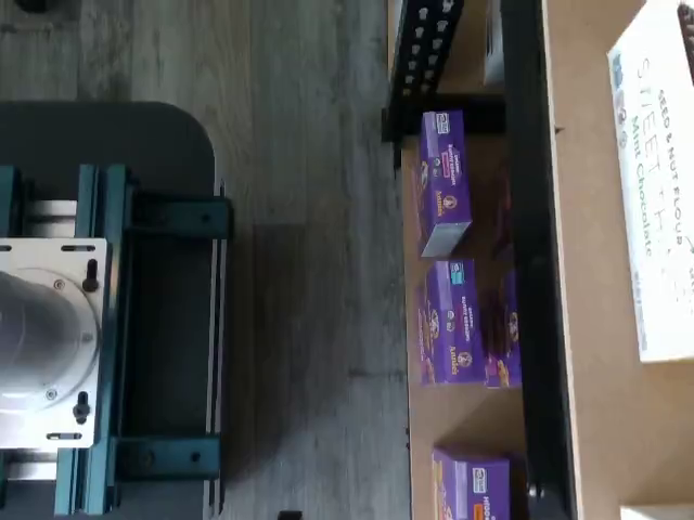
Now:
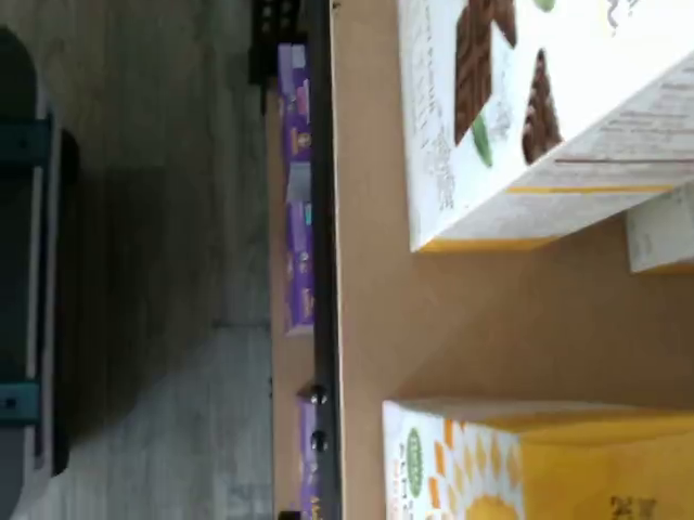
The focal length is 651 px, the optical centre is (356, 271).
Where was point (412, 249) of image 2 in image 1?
[643, 358]
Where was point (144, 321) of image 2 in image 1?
[287, 369]
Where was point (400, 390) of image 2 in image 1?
[635, 495]
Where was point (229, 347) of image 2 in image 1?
[365, 396]
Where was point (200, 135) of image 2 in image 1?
[337, 193]
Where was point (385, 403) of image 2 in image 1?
[623, 510]
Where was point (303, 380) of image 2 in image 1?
[440, 432]
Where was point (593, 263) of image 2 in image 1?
out of view
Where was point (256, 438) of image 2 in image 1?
[392, 487]
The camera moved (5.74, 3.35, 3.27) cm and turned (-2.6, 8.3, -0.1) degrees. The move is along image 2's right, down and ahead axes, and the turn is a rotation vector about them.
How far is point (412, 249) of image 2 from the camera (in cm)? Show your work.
In image 1: (643, 358)
Lens distortion: small
Corrected for the turn = (643, 358) rotated by (2.6, -8.3, 0.1) degrees = (535, 325)
Shift in x = 535 - 412 = 123 px
Pixels from centre = 535 - 356 = 179 px
Depth = (focal length × move right - pixels from centre × move ahead) / shift = (651 × 5.74 - 179 × 3.27) / 123 = (3736.74 - 585.33) / 123 = 3151.41 / 123 = 25.6 cm
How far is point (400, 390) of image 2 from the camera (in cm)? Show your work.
In image 1: (635, 495)
Lens distortion: small
Corrected for the turn = (635, 495) rotated by (2.6, -8.3, 0.1) degrees = (526, 453)
Shift in x = 526 - 400 = 126 px
Pixels from centre = 526 - 356 = 170 px
Depth = (focal length × move right - pixels from centre × move ahead) / shift = (651 × 5.74 - 170 × 3.27) / 126 = (3736.74 - 555.9) / 126 = 3180.84 / 126 = 25.2 cm
